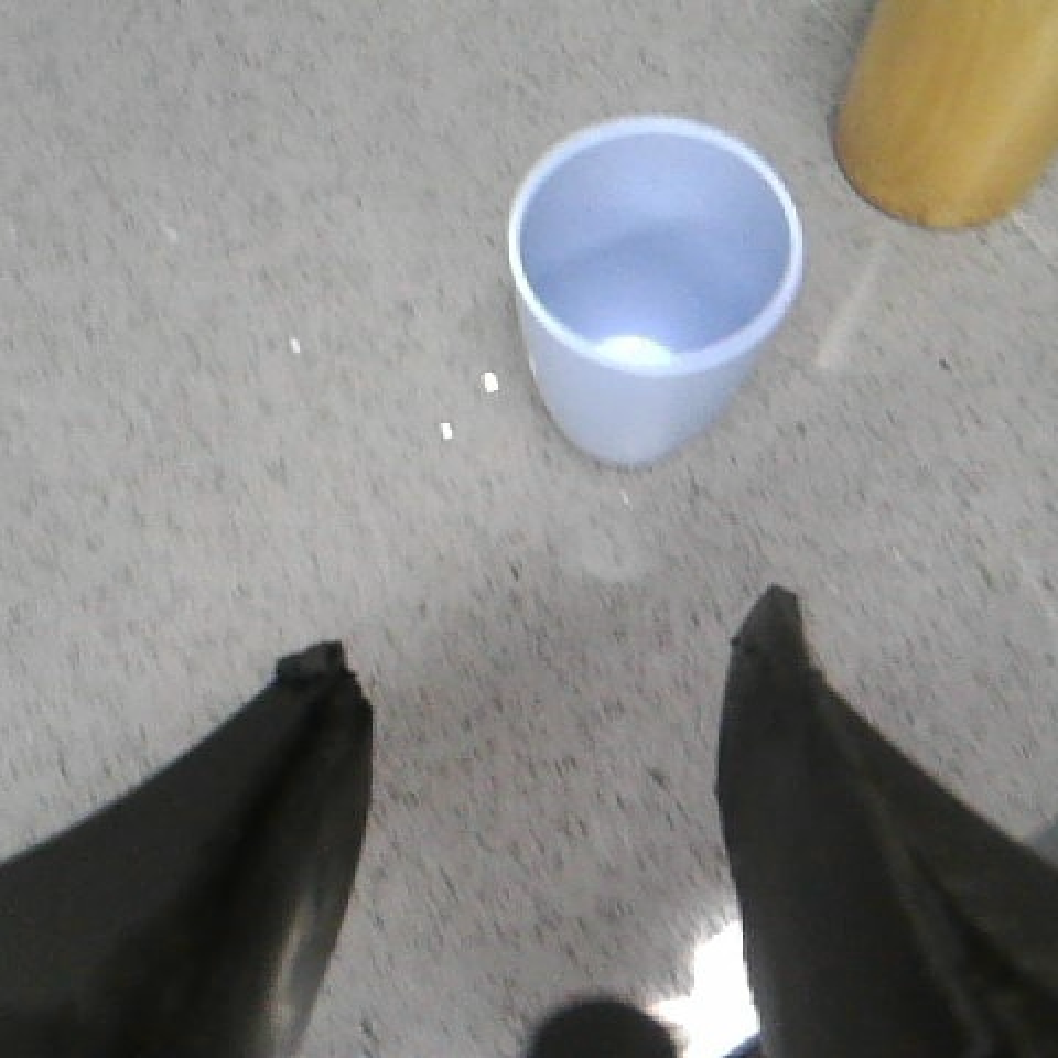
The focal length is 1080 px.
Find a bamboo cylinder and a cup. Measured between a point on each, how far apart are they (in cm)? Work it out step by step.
Bamboo cylinder: pixel (968, 89), depth ≈ 34.9 cm
Cup: pixel (655, 230), depth ≈ 33.7 cm
Gap across the image ≈ 11.2 cm
Depth gap = 34.9 - 33.7 = 1.2 cm
Distance = √(gap across the image² + depth gap²) = √(11.2² + 1.2²) = 11.3 cm
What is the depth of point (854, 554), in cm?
36.7
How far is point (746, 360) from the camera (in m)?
0.290
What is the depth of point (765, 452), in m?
0.380
